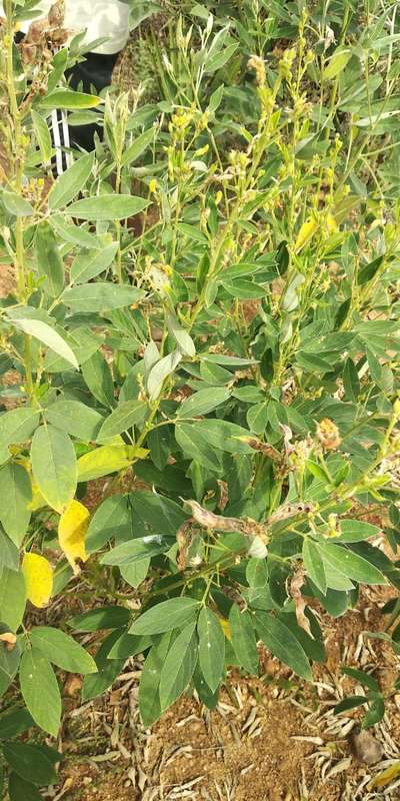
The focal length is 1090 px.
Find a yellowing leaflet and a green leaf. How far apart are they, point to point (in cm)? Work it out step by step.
Yellowing leaflet: pixel (74, 533), depth ≈ 78.8 cm
Green leaf: pixel (152, 681), depth ≈ 82.5 cm
Offset in the image plane ≈ 12.9 cm
Depth offset = 82.5 − 78.8 = 3.7 cm
Distance = √(offset in the image plane² + depth offset²) = √(12.9² + 3.7²) = 13.4 cm
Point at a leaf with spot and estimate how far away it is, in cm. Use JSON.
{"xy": [40, 690], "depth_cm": 78.4}
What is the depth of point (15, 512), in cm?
72.6
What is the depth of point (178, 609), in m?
0.767
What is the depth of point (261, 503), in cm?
81.1
